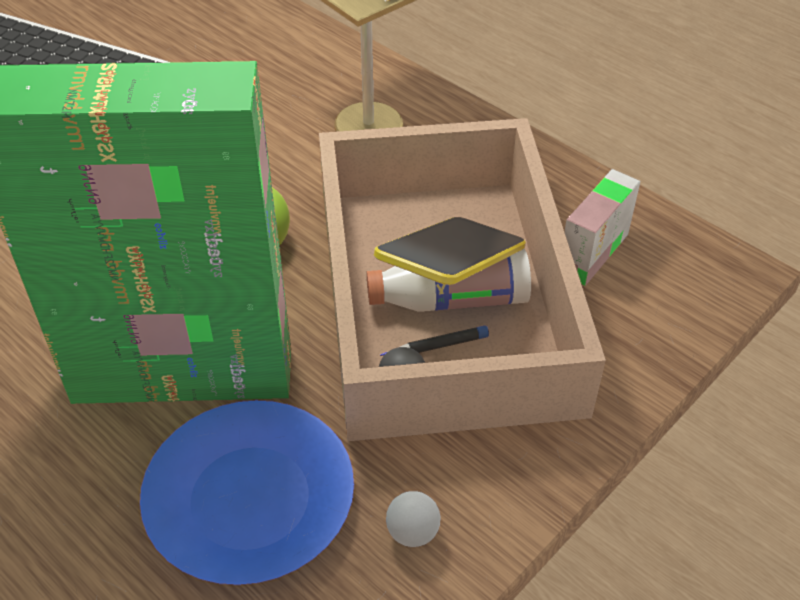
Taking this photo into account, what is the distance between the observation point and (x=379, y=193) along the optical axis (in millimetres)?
1007

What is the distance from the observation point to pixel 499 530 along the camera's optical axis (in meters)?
0.761

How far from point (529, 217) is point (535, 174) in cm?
4.3

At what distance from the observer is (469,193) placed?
1.011 meters

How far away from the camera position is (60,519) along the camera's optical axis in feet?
2.515

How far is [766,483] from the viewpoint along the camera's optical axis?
72.99 inches

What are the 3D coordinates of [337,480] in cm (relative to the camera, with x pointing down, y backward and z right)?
(13.7, -77.3, -4.7)

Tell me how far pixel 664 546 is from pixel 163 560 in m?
1.227

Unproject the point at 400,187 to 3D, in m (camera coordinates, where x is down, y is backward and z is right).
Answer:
(-0.111, -1.005, 0.000)

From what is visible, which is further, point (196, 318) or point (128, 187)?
point (196, 318)

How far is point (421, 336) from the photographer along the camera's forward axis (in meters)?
0.885

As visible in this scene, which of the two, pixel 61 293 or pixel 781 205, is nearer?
pixel 61 293

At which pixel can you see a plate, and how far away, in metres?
[246,492], 0.778 metres

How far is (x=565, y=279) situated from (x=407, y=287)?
135 millimetres

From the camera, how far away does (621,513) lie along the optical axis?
71.32 inches

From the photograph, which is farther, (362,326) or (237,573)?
(362,326)

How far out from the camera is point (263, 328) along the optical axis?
0.776 meters

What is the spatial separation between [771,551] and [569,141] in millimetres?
1141
